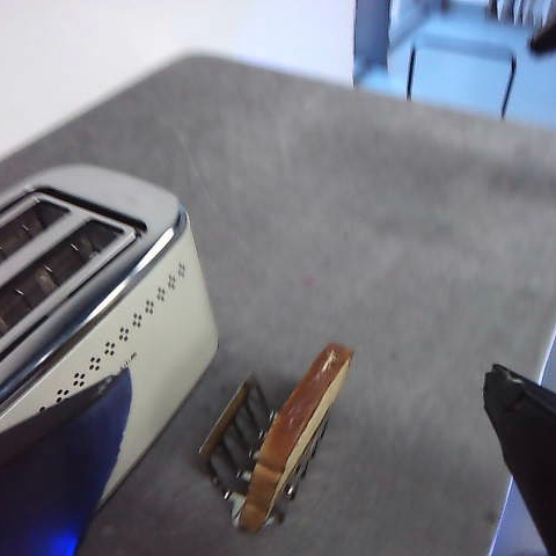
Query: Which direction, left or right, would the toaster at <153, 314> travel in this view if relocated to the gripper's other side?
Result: Right.
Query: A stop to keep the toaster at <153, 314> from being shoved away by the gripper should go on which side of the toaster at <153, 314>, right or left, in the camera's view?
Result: Left.
